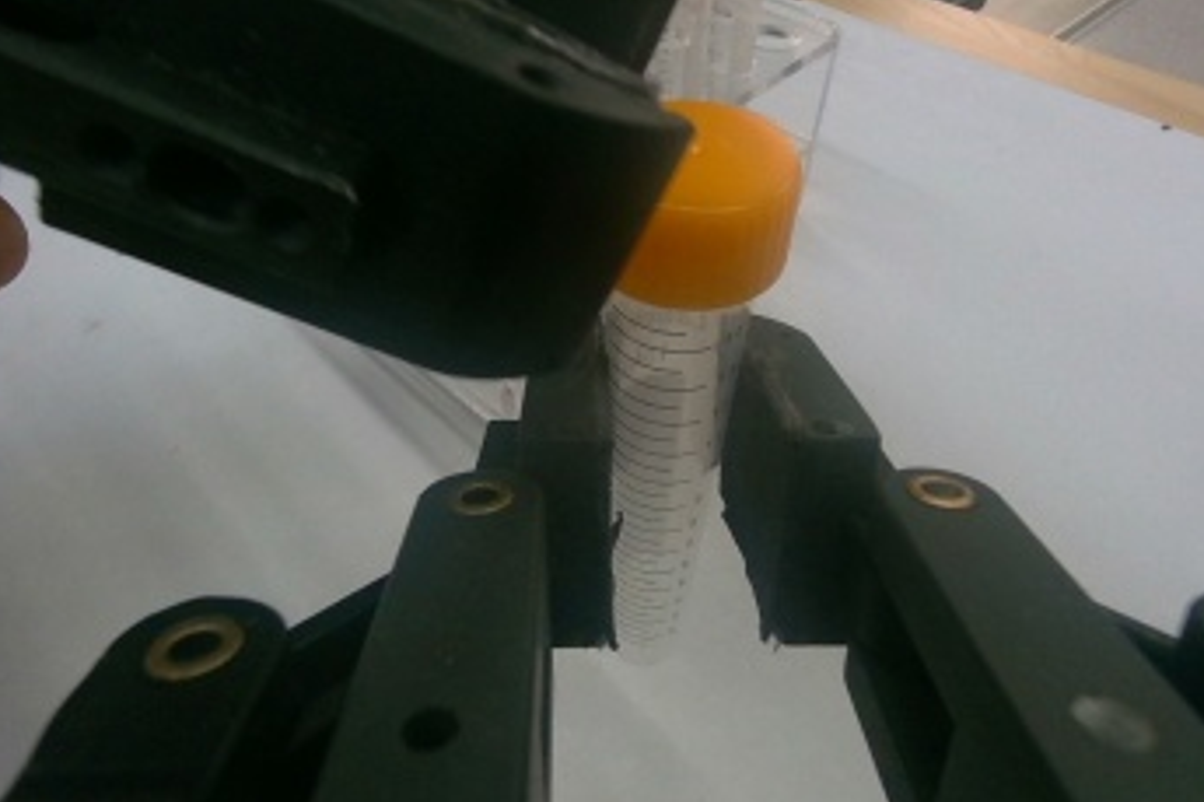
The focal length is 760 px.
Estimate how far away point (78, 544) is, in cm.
20.5
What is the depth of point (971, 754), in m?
0.055
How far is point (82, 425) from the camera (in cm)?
23.1
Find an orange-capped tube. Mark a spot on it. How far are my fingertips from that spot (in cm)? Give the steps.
Where the fingertips would meet: at (671, 433), depth ≈ 11.2 cm
Orange-capped tube: at (659, 393), depth ≈ 8.6 cm
Ahead = object depth − fingertip depth = 8.6 − 11.2 = -2.6 cm
Right of the fingertips ≈ -0.3 cm
Down from the fingertips ≈ -0.6 cm
Distance = √(ahead² + right² + down²) = √((-2.6)² + (-0.3)² + (-0.6)²) = 2.7 cm
